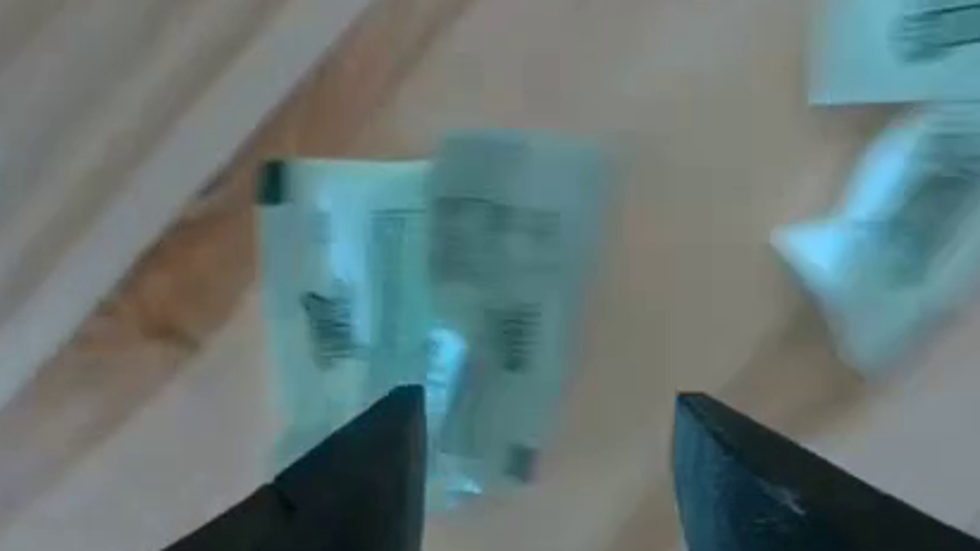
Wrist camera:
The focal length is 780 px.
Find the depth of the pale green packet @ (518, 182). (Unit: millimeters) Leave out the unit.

133

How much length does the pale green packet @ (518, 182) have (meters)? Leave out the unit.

0.066

